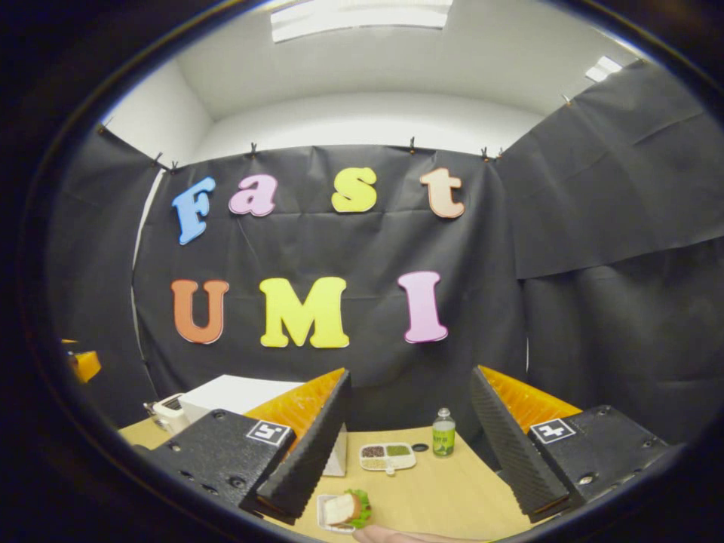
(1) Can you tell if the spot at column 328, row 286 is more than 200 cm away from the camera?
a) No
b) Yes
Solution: a
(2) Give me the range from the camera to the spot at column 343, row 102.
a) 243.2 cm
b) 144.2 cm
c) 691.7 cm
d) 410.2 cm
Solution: b
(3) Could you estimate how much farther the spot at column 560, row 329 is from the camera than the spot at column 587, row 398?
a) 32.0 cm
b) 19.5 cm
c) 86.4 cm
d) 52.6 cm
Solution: b
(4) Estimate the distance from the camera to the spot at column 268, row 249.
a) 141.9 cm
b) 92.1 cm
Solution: b
